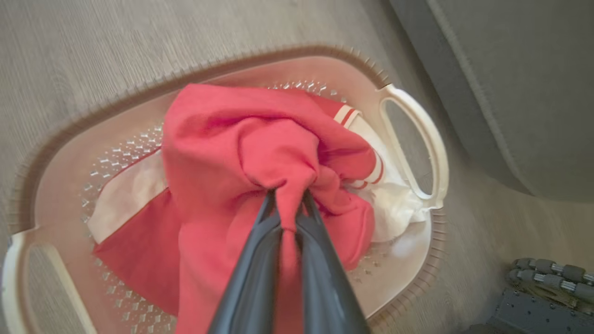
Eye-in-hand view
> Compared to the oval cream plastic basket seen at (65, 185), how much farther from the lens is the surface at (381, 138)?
5.9 centimeters
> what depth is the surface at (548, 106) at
20.5 centimeters
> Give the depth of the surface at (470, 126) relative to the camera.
29.8 centimeters
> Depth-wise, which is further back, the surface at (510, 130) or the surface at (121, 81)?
the surface at (121, 81)
